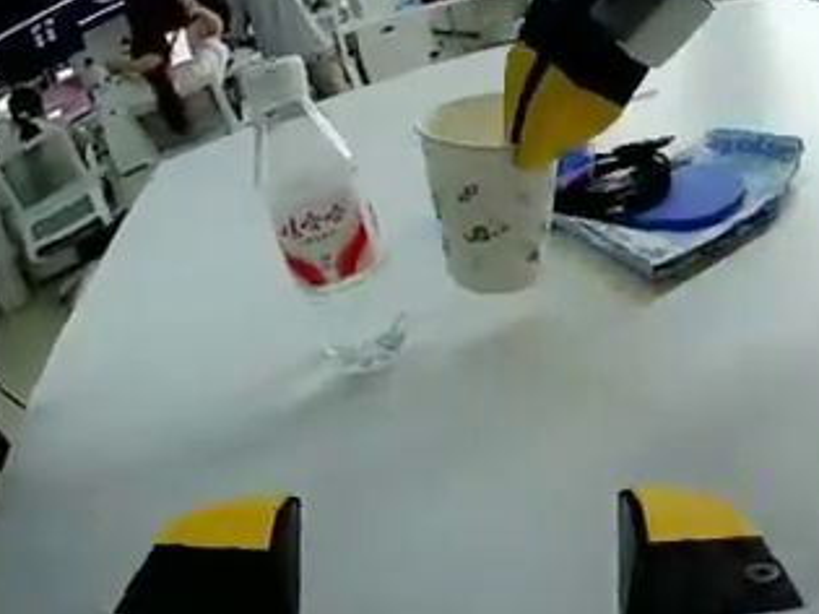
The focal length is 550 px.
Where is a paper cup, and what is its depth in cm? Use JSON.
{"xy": [490, 201], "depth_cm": 23.7}
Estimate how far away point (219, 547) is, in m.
0.081
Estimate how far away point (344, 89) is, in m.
2.847
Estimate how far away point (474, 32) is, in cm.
356.3
